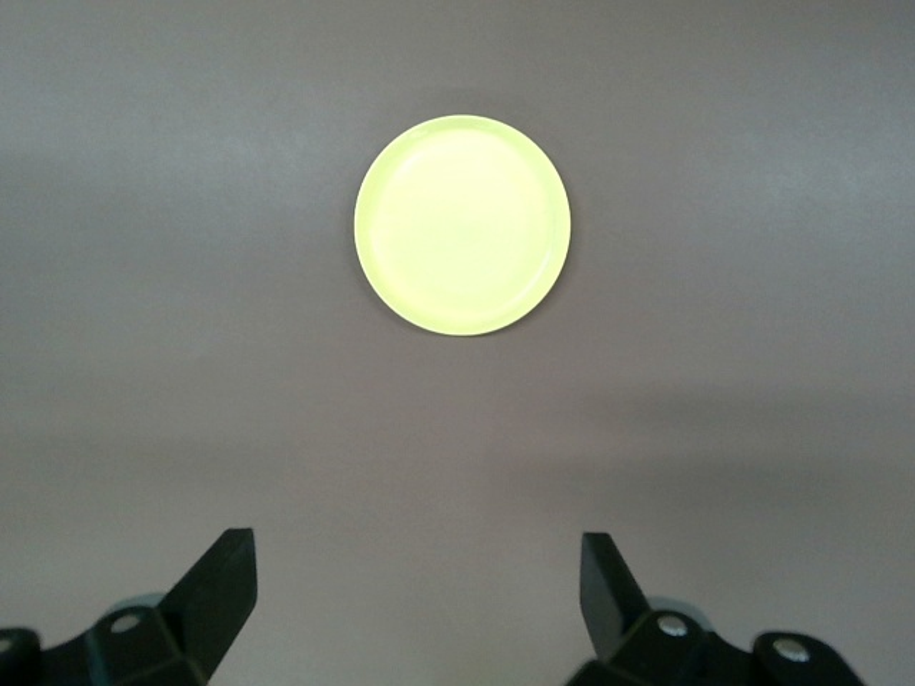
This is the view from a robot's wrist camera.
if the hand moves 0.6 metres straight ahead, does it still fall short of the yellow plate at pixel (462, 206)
No.

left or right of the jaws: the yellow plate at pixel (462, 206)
right

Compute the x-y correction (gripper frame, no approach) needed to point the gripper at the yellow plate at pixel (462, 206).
Right: 0.015 metres / up: 0.142 metres.

